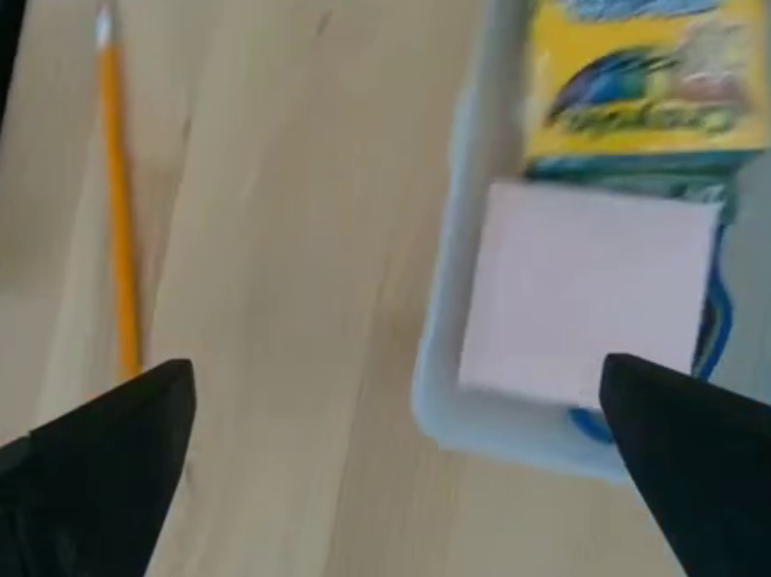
Operator: How far should the hand move laterally to line up with the orange pencil, in inches?
Robot: Estimate: 4.8 inches left.
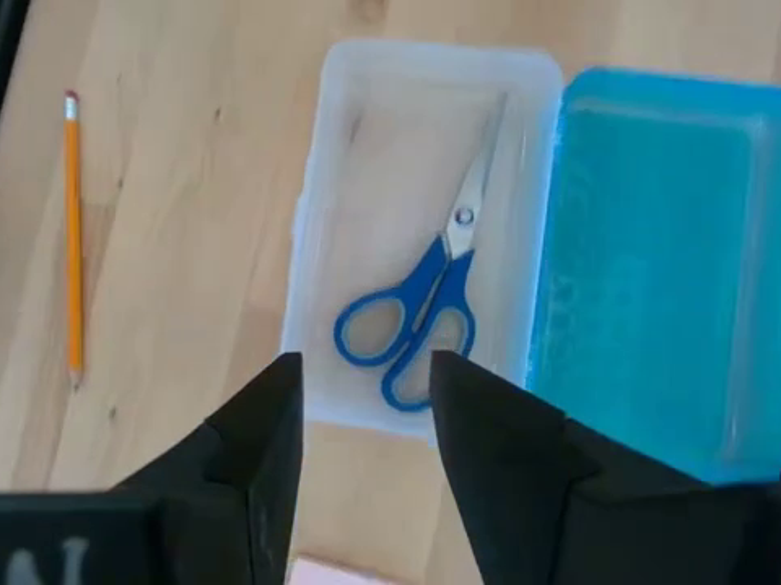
Operator: How far should the hand move laterally to line up with the orange pencil, in inches?
Robot: Estimate: 6.4 inches left.
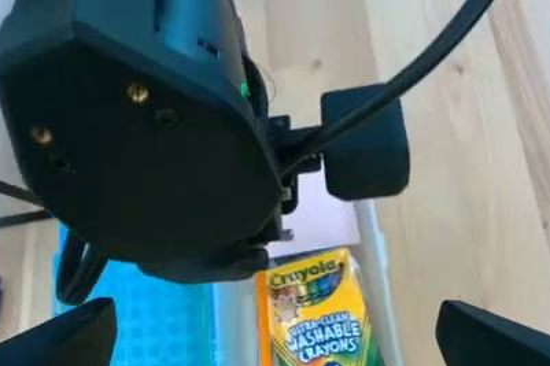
Operator: How far should the hand move laterally to line up with the green-yellow crayon box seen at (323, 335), in inches?
Robot: Estimate: 2.1 inches right.
